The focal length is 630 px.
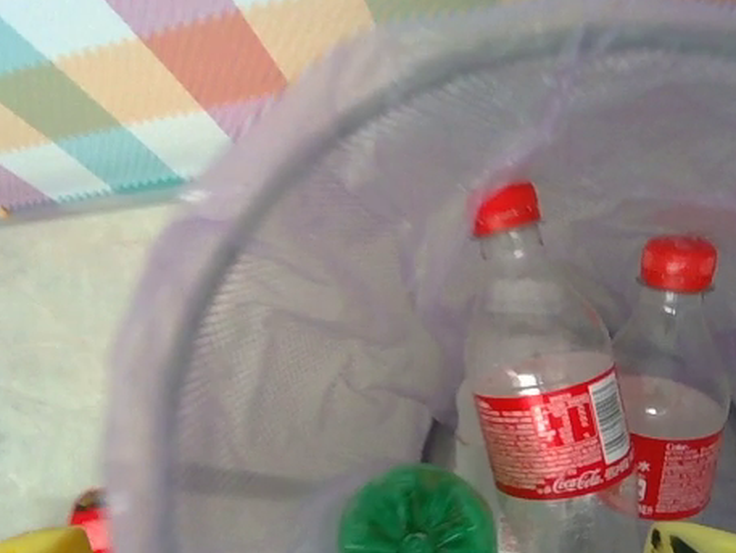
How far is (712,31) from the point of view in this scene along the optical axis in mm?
207

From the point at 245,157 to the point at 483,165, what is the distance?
10.4 cm

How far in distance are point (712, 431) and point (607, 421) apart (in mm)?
66

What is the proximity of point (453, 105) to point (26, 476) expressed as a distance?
540 millimetres

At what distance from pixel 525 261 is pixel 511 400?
2.54 inches

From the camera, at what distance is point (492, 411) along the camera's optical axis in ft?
0.88

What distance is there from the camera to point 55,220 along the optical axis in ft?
2.26

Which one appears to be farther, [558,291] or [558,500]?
[558,291]

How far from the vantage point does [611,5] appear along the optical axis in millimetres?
218

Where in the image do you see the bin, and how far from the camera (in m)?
(221, 336), 0.221 m

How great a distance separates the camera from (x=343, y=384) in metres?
0.31

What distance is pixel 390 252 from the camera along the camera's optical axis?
0.30m

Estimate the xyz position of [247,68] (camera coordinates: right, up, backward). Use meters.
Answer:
(-0.095, 0.163, -0.508)

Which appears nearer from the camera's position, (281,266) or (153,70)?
(281,266)

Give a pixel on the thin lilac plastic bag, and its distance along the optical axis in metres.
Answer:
(253, 416), 0.243 metres

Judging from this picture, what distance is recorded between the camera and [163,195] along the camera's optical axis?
2.142 ft

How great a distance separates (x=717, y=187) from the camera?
0.26 meters

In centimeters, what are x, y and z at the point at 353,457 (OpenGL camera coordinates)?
(-0.7, -9.2, -31.6)

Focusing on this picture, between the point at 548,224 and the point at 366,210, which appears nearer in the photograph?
the point at 366,210
